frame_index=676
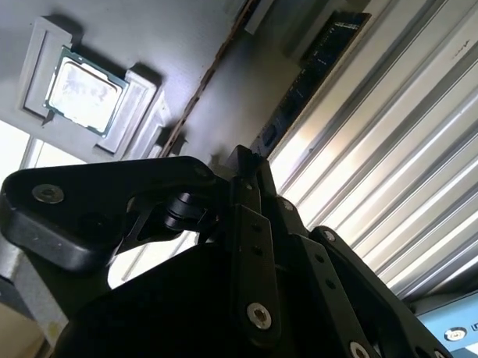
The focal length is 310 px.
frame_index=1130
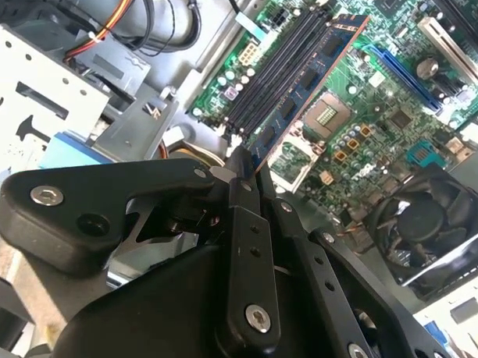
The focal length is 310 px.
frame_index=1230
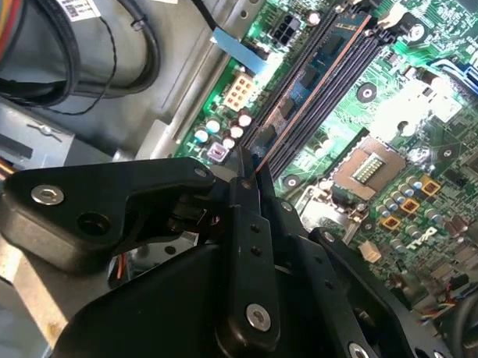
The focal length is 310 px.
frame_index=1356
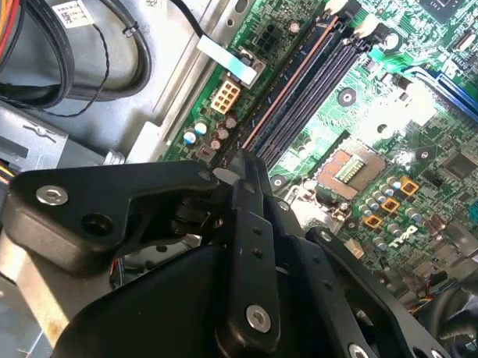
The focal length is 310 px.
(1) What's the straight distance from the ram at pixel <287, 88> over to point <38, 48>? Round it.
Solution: approx. 16 cm
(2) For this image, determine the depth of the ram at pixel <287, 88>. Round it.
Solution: approx. 16 cm
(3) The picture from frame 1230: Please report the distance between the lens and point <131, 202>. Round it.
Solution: approx. 8 cm
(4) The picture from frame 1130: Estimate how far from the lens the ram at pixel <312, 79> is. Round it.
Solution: approx. 14 cm
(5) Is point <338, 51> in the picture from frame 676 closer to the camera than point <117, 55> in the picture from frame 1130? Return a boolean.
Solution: true
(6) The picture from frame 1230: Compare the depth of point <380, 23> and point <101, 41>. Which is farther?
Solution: point <101, 41>
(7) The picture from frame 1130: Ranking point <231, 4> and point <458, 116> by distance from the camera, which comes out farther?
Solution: point <458, 116>
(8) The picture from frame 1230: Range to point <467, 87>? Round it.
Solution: approx. 18 cm
